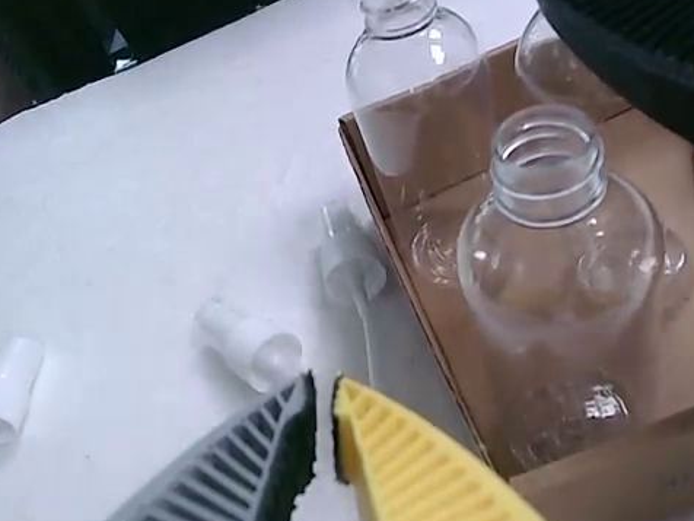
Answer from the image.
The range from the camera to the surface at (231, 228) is 0.293 m.
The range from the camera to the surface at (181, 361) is 0.254 m.
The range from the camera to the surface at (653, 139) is 0.249 m.
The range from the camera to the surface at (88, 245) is 0.316 m.
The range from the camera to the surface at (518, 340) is 0.139 m.
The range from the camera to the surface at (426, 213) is 0.233 m.
